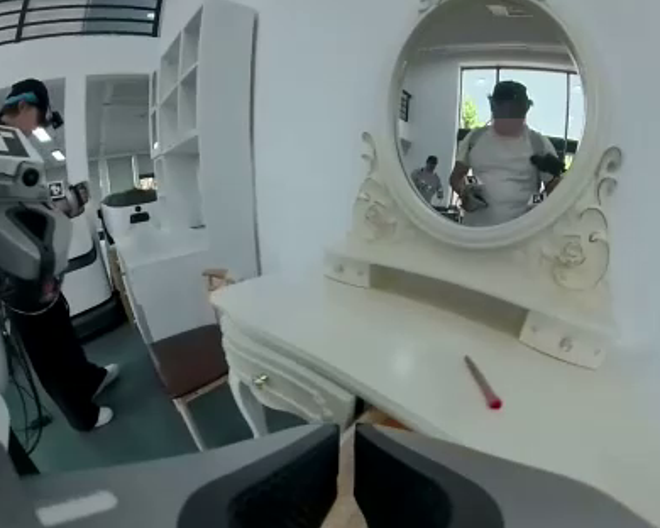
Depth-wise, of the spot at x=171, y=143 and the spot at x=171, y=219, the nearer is the spot at x=171, y=143.
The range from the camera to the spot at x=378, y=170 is 0.7 metres.
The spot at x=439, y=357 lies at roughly 0.4 metres from the camera.
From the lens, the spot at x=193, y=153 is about 1.4 metres away.
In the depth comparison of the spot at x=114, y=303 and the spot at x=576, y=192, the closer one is the spot at x=576, y=192.
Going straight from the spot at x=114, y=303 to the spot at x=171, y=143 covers 1.4 metres.
